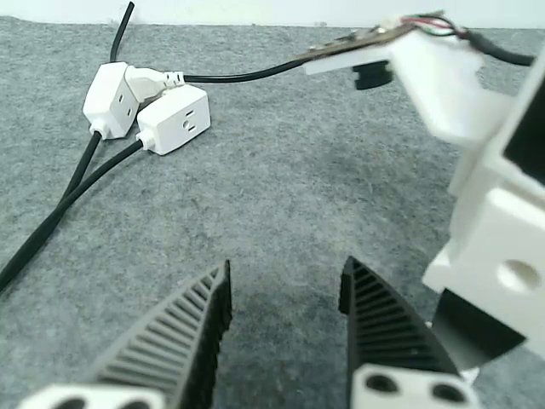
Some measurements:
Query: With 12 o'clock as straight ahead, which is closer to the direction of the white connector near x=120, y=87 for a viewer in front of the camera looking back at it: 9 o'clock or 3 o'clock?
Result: 3 o'clock
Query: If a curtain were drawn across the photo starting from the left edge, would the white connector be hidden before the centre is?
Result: yes
